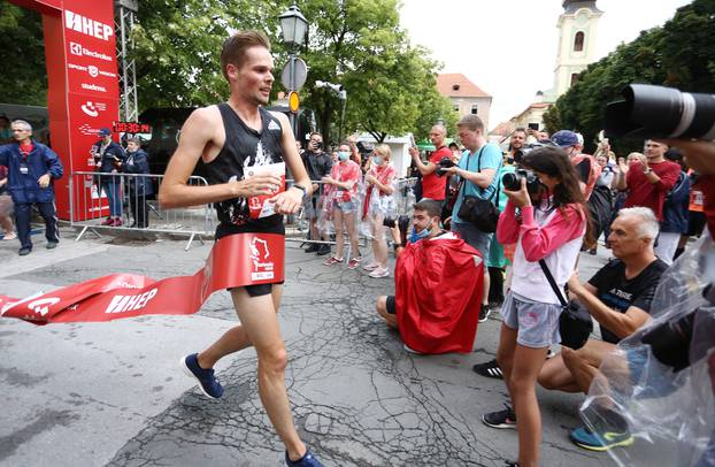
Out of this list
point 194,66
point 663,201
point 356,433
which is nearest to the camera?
point 356,433

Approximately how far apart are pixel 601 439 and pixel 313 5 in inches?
1008

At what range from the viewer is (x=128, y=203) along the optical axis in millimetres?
8578

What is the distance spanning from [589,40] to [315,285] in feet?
257

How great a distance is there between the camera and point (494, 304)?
5.14 meters

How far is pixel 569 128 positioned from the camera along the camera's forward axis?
37375 millimetres

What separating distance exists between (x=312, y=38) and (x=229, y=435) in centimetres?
2571

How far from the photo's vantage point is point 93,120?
9.46 metres

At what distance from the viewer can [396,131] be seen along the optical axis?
29.1 meters

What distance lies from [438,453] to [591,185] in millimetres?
2917

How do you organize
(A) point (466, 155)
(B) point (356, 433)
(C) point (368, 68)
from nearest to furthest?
1. (B) point (356, 433)
2. (A) point (466, 155)
3. (C) point (368, 68)

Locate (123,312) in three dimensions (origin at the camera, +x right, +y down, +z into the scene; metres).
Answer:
(-1.47, 0.49, 2.77)

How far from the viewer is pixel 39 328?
12.7ft

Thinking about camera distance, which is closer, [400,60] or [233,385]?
[233,385]

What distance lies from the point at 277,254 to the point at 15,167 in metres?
6.57

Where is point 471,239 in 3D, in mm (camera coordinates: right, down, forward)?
(1159, 64, 4473)

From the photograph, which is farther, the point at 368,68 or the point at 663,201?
the point at 368,68

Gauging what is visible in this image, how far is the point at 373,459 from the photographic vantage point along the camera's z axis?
2410 millimetres

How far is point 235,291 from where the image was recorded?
2.17 m

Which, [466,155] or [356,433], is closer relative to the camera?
[356,433]

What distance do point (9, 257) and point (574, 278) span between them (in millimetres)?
7364

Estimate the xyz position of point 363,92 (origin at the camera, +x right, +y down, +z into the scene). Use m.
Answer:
(0.36, -7.94, 24.88)

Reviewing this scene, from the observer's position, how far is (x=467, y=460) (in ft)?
8.10
